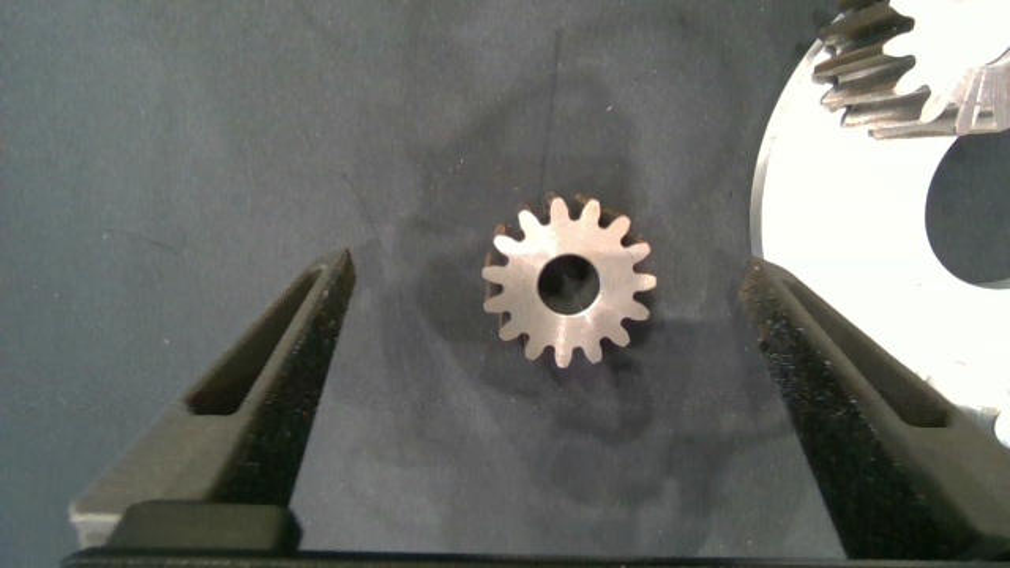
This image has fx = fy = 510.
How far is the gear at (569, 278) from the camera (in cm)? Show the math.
Real size ~ 3.9 cm
Endpoints: (551, 346), (590, 200)
Size in pixels = sqrt((590 - 551)**2 + (346 - 200)**2) = 151 px
Distance = focal length * real size / size in pixels = 510 * 3.9 / 151 = 13.2 cm
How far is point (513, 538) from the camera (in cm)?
17.0
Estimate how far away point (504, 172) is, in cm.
14.2
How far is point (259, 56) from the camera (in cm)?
13.6
